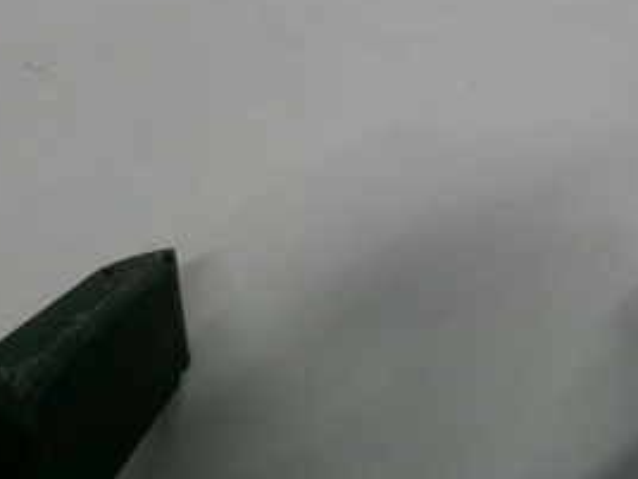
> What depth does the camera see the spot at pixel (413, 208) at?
Approx. 11.2 centimetres.
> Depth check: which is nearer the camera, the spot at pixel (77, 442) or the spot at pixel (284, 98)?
The spot at pixel (77, 442).
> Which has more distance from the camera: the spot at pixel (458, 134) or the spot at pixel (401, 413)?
The spot at pixel (458, 134).
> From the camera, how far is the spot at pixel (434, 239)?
Approx. 10.8 centimetres.
